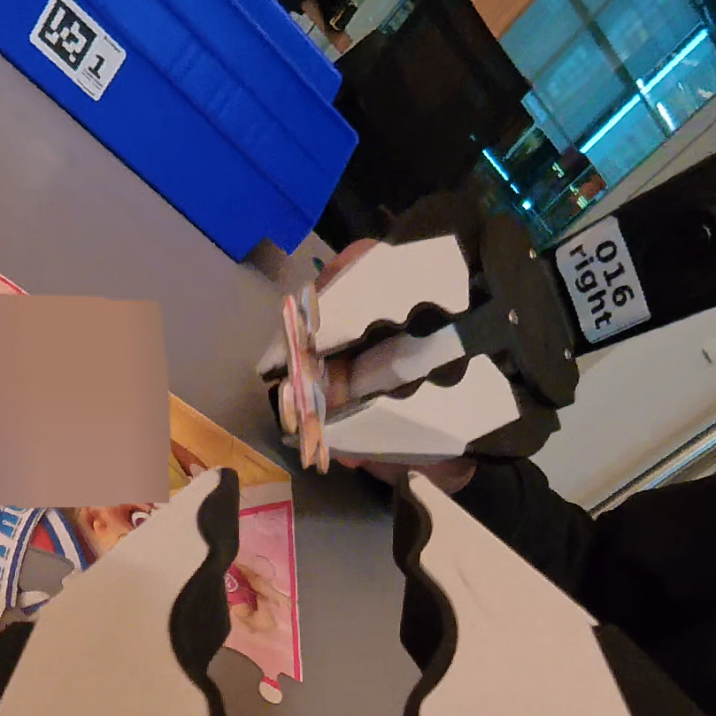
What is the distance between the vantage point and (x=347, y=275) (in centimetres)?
20.9

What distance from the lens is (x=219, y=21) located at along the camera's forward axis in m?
0.41

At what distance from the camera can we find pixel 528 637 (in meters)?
0.09

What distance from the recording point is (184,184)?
0.45 m

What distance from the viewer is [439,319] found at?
0.797 feet

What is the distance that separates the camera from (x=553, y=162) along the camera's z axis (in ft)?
18.11
